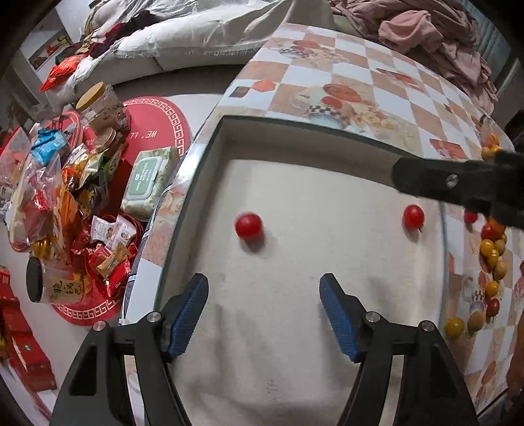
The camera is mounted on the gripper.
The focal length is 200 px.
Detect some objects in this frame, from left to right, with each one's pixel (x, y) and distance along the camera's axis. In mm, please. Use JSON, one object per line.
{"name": "red candy wrapper", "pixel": [101, 253], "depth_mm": 306}
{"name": "red cherry tomato", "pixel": [248, 226], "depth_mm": 142}
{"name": "white shallow box", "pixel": [271, 207], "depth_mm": 164}
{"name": "red cherry tomato", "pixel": [413, 216], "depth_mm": 138}

